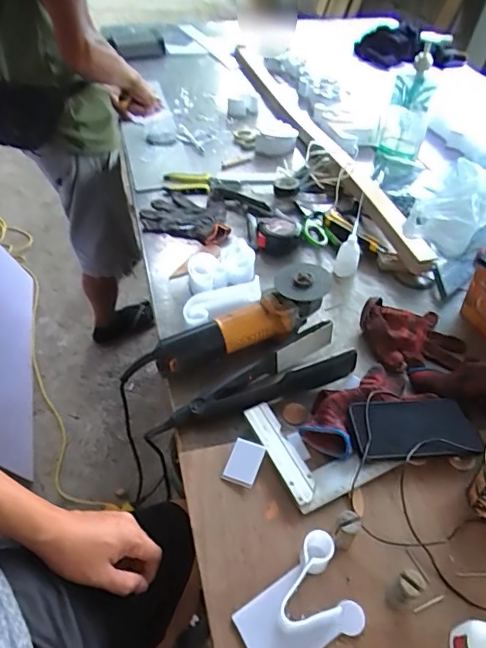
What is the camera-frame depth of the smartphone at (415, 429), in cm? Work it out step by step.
Edges: (351, 437), (476, 429)
Actual size parallel to the image plane ≈ 15.9 cm
Apparent size = √((476 - 351)² + (437 - 429)²) = 125 px
Focal length ≈ 480 px
Distance = focal length × actual size / apparent size = 480 × 15.9 / 125 = 61.1 cm
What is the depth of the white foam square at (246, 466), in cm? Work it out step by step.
Edges: (252, 441), (235, 484)
Actual size parallel to the image plane ≈ 5.6 cm
Apparent size = √((252 - 235)² + (484 - 441)²) = 46 px
Distance = focal length × actual size / apparent size = 480 × 5.6 / 46 = 58.4 cm
